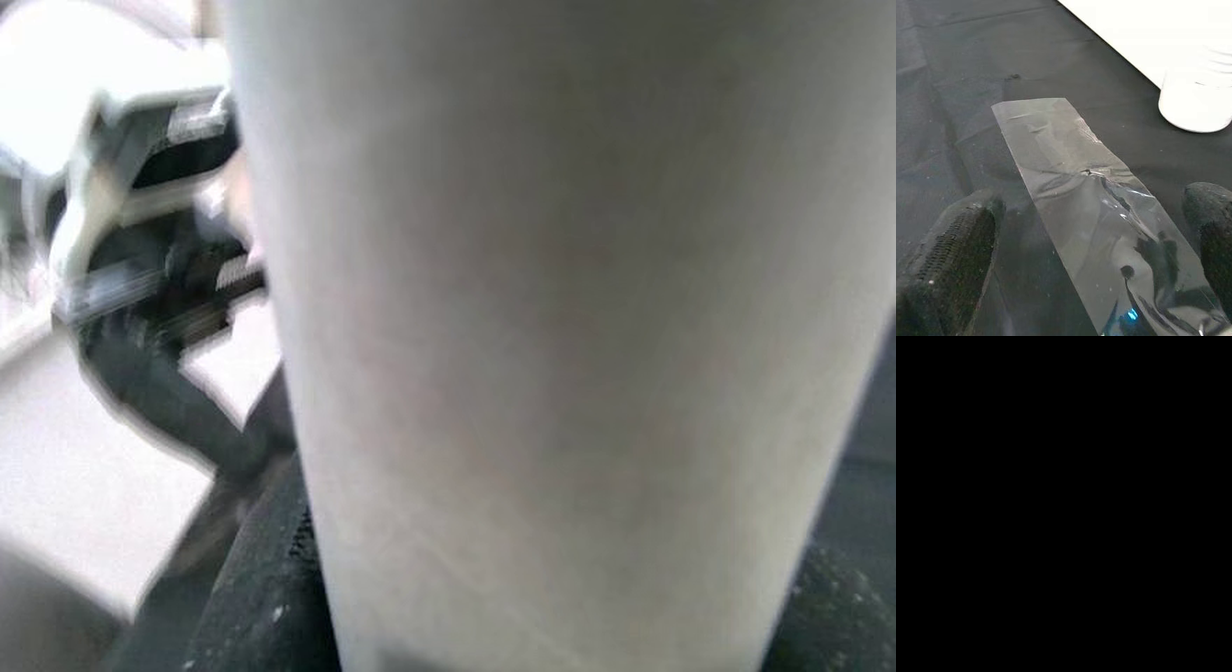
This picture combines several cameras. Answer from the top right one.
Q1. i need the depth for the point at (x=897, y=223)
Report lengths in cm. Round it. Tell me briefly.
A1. About 14 cm from the camera.

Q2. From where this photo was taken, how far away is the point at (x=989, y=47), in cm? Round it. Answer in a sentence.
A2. I'd estimate 28 cm.

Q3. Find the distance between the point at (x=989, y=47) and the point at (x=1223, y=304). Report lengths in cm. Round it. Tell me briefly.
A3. approx 28 cm

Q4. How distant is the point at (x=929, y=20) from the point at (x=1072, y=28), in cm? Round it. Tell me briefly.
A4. Around 16 cm.

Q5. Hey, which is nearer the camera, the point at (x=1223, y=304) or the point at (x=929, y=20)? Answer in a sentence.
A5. The point at (x=1223, y=304) sits closer.

